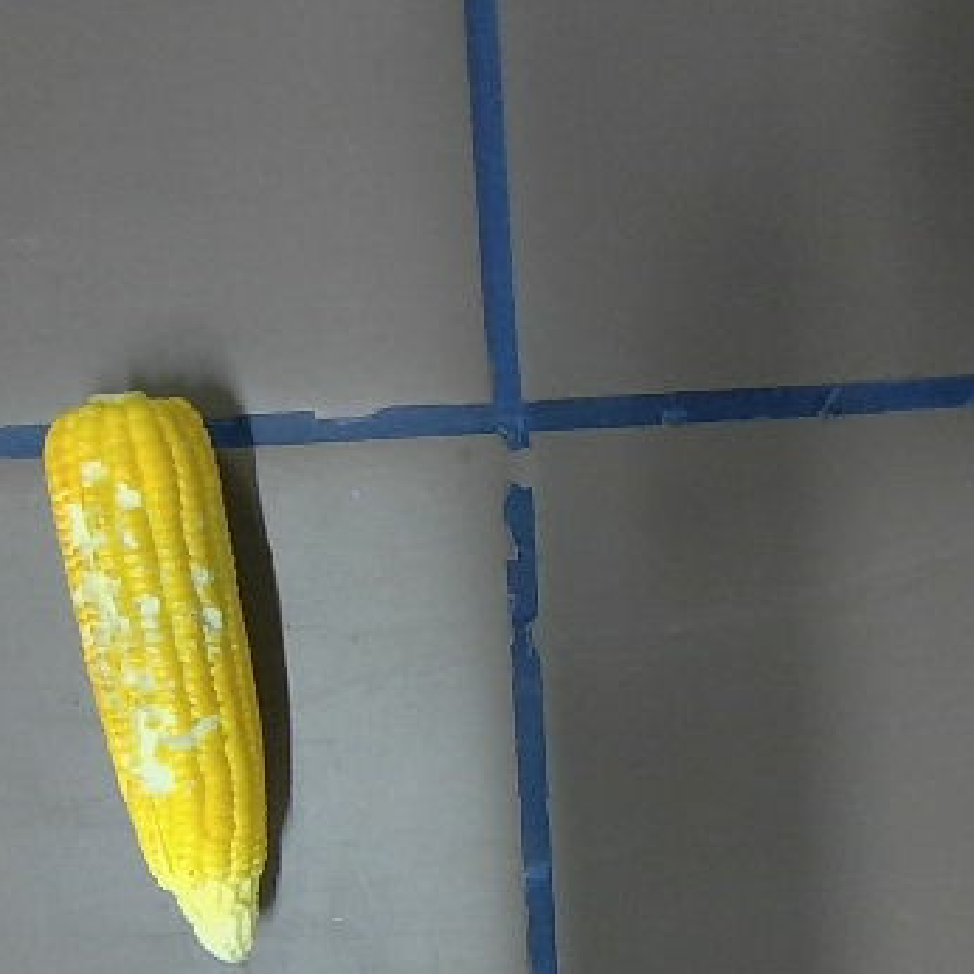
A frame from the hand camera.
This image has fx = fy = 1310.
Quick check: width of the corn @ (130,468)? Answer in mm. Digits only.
46
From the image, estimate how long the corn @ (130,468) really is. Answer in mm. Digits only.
181
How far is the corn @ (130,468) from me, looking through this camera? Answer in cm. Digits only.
38
